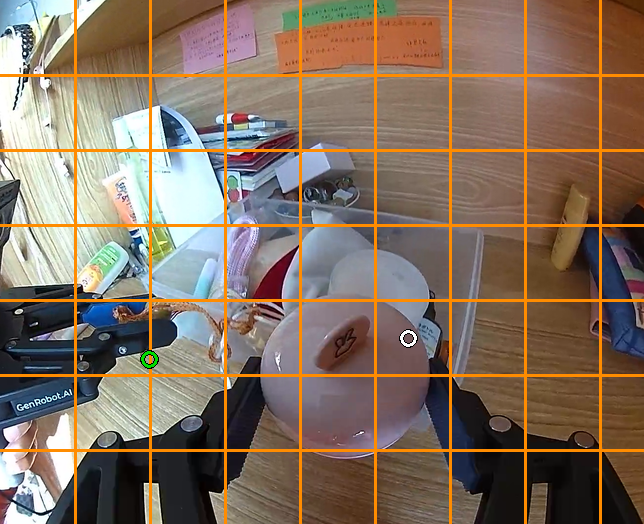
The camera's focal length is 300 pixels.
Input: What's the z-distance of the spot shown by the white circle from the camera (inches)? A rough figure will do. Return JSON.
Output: {"answer_in": 4}
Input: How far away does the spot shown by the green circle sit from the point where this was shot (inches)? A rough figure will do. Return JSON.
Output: {"answer_in": 10}
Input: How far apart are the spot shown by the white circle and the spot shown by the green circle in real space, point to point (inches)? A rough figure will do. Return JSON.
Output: {"answer_in": 11}
